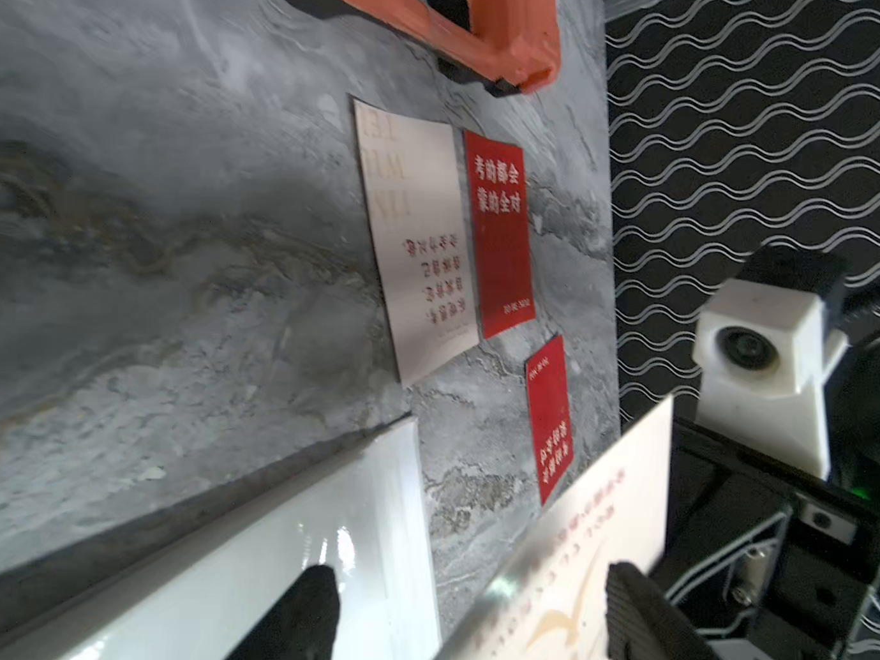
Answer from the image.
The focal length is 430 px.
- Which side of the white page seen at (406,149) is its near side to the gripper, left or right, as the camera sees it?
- Right
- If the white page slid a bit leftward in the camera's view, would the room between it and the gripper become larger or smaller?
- Larger
